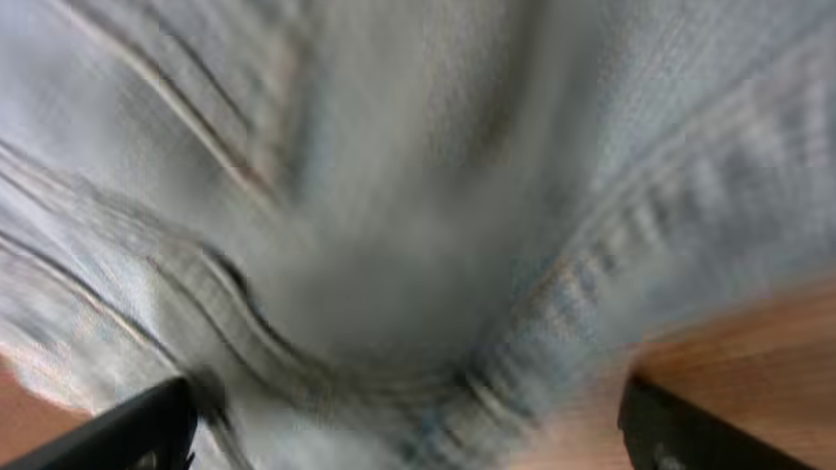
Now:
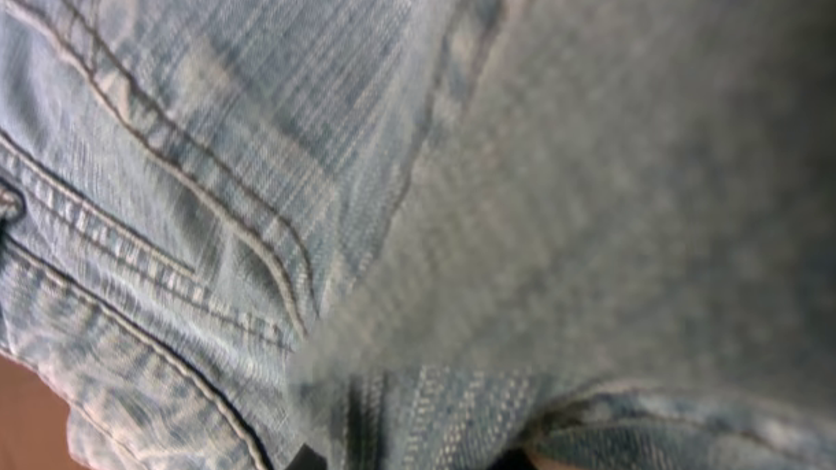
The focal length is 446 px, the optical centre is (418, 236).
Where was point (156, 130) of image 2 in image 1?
out of view
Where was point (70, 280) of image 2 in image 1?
out of view
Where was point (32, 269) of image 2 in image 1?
out of view
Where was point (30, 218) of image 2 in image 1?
out of view
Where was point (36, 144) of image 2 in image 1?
out of view
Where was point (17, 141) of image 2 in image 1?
out of view
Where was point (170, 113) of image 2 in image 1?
out of view
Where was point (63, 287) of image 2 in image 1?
out of view
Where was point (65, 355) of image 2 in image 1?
out of view
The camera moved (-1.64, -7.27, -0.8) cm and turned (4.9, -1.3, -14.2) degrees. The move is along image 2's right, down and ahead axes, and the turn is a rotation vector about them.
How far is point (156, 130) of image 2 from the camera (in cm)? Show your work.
Same point in image 1: out of view, so can't triangulate
Estimated depth ≈ 14.5 cm
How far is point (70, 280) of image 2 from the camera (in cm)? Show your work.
Same point in image 1: out of view, so can't triangulate
Estimated depth ≈ 17.7 cm
